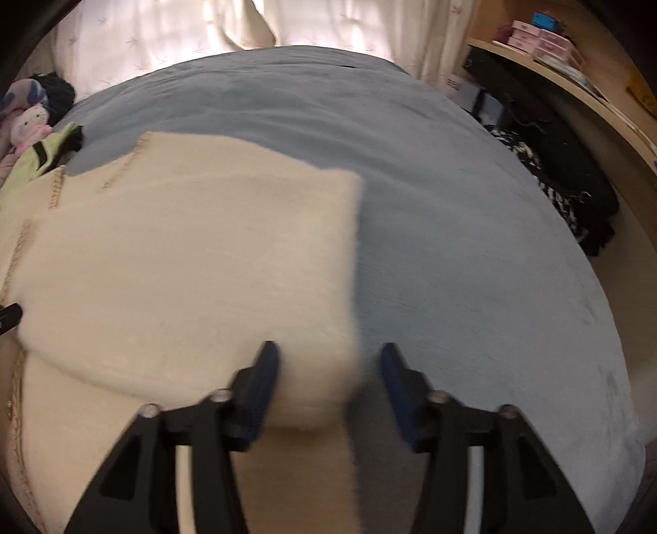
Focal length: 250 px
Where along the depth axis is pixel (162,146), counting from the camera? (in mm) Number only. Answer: 203
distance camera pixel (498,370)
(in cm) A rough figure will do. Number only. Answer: 13
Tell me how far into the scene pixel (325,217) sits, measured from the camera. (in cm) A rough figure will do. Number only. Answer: 16
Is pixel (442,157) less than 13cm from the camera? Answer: no
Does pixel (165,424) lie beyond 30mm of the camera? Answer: yes
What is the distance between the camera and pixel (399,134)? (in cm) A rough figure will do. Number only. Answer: 28
